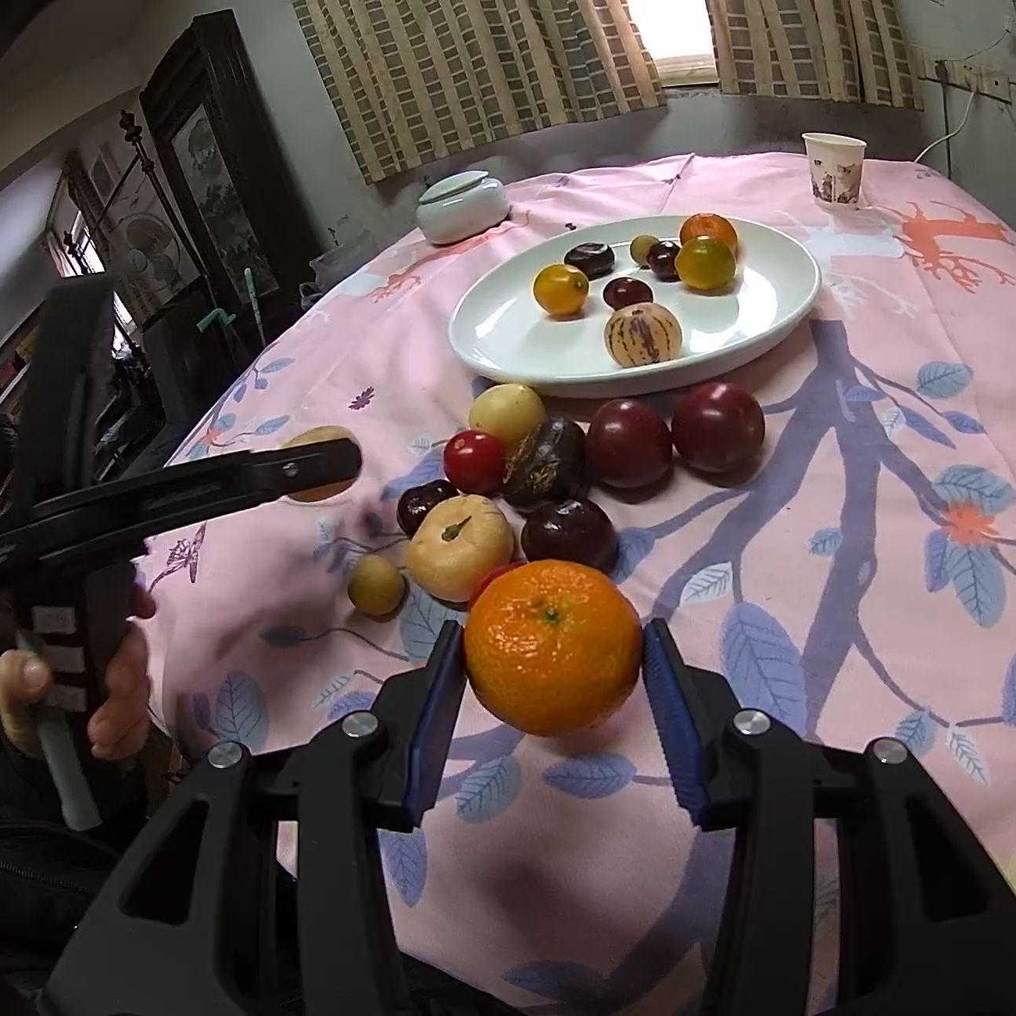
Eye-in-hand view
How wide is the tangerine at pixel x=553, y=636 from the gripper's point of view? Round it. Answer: 0.04 m
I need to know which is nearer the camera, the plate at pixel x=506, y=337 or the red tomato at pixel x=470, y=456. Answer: the red tomato
